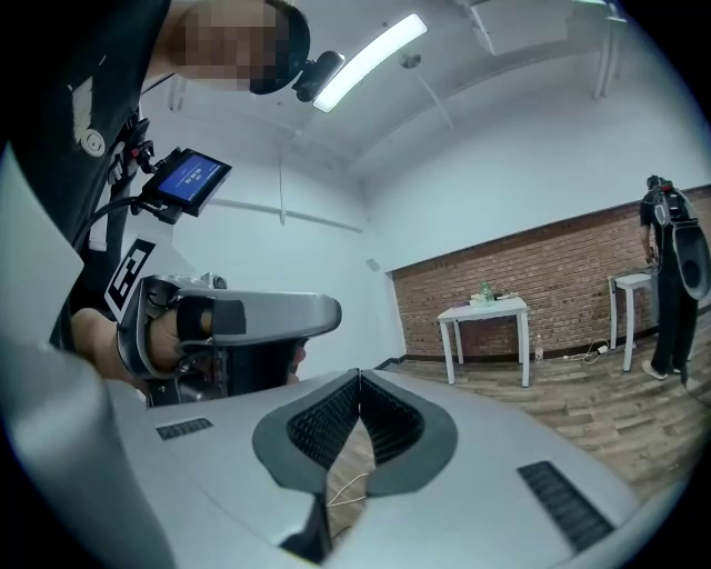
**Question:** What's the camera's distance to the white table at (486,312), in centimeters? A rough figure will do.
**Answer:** 126 cm.

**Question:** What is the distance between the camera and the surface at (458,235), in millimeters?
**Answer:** 1775 mm.

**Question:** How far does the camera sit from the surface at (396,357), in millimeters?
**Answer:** 2454 mm.

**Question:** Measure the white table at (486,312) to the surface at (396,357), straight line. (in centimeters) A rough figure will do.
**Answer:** 157 cm.

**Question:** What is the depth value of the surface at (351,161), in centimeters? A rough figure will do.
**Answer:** 230 cm.

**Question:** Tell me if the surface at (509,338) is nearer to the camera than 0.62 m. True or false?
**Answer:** False.

